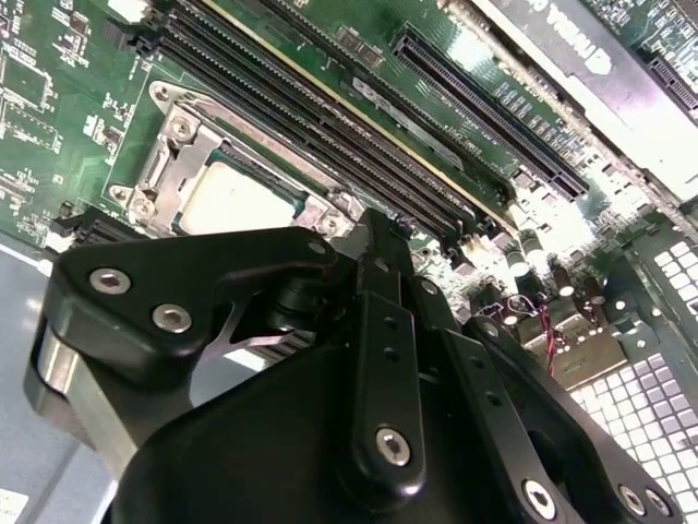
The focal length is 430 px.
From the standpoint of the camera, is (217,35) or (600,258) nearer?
(217,35)

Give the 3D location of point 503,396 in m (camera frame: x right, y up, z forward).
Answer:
(0.031, -0.027, 0.084)

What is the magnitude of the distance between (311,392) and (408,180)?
0.12 meters

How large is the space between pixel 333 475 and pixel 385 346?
2.8cm

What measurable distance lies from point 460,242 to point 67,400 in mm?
141

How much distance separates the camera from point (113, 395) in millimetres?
67

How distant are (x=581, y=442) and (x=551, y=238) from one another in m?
0.12

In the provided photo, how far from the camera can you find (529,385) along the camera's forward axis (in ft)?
0.33

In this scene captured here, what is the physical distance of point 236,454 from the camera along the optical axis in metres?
0.06

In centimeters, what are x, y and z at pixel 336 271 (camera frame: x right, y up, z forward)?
(-0.3, -0.3, 11.4)

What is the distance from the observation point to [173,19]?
0.454 ft

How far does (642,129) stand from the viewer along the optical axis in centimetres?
8.3

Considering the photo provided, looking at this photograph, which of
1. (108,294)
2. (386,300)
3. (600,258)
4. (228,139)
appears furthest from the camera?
(600,258)

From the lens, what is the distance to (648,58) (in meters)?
0.13

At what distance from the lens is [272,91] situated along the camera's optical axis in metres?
0.15

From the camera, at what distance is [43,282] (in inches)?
8.40

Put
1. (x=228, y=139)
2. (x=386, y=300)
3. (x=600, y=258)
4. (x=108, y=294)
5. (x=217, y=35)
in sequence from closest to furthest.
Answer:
(x=108, y=294), (x=386, y=300), (x=217, y=35), (x=228, y=139), (x=600, y=258)

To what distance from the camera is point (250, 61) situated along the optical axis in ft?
0.48

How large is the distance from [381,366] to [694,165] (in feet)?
0.24

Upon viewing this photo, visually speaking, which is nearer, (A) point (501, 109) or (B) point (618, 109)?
(B) point (618, 109)

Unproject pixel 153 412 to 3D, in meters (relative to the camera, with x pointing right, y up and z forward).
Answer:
(-0.031, -0.024, 0.067)

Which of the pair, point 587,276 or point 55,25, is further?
point 587,276

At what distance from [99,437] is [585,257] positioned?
19.3 centimetres
